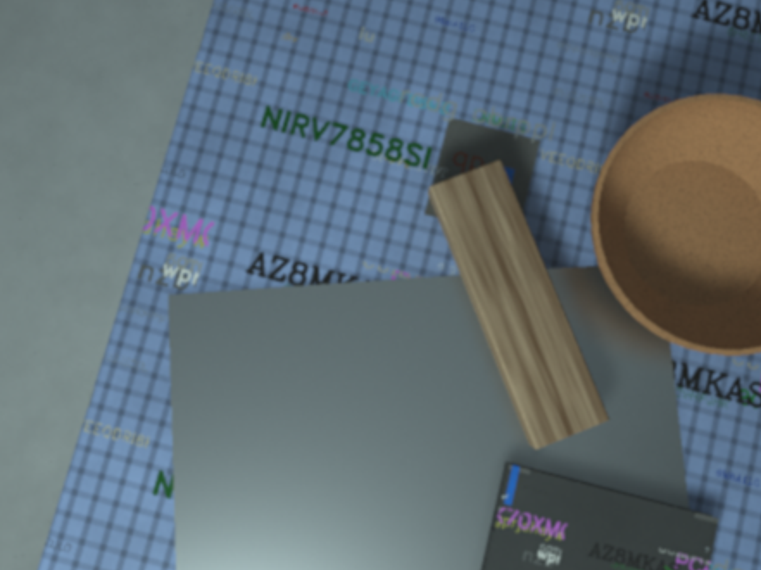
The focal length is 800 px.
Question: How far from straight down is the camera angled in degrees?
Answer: 5

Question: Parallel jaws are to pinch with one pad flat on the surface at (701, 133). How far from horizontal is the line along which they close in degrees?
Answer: 43

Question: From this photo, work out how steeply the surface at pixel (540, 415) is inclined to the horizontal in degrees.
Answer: 0

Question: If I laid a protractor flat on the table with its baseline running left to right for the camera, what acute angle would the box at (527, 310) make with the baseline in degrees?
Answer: 69

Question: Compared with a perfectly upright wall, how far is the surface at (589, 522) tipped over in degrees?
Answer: 90

